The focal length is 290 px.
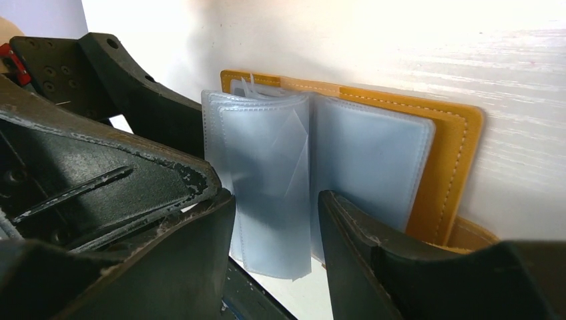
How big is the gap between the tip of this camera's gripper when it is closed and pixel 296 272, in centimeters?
4.5

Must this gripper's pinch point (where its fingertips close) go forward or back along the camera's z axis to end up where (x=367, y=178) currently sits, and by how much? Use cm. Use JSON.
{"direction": "back", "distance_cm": 2.7}

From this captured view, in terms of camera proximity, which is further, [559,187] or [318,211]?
[318,211]

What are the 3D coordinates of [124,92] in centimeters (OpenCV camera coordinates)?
(-9.7, -4.1, 17.7)

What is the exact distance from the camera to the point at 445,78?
0.102 m

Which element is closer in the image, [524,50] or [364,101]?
[524,50]

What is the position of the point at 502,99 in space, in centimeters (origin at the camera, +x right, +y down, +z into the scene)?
(7.1, -1.9, 9.1)

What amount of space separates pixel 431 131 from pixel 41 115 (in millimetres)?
148

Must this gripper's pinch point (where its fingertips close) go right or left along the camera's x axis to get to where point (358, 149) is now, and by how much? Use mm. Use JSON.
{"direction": "right", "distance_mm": 35}

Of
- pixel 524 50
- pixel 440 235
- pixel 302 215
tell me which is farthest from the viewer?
pixel 302 215

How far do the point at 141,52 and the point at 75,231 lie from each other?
272mm

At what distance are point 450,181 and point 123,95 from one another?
18.3 centimetres

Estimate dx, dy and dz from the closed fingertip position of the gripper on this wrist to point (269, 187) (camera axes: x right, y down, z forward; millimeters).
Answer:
(-3, -5, -15)

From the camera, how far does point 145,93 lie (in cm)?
17.4

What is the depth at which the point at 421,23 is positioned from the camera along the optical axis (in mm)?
104

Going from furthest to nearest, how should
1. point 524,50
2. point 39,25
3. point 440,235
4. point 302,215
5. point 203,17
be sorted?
point 39,25
point 203,17
point 302,215
point 440,235
point 524,50

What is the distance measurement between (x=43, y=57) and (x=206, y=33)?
105mm

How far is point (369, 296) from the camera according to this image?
75 millimetres

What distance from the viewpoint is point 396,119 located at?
11.0 cm

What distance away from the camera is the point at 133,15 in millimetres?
332

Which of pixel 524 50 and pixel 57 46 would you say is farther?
pixel 57 46

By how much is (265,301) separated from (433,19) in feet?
0.780

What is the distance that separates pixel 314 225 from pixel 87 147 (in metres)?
0.112

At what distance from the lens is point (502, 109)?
92mm

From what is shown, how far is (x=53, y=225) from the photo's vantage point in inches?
4.90

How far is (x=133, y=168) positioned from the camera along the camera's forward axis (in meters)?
0.117

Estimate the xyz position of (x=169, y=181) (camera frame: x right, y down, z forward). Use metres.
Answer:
(-0.045, 0.009, 0.117)
